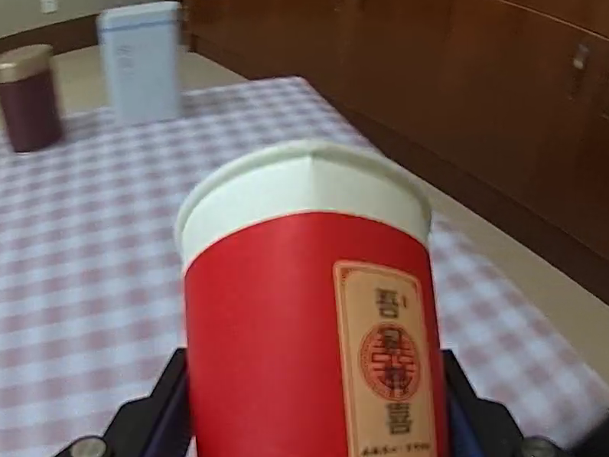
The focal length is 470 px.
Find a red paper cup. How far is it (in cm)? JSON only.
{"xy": [317, 399], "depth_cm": 7.5}
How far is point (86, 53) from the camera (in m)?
2.224
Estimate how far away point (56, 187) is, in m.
0.375
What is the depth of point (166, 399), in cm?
8.9
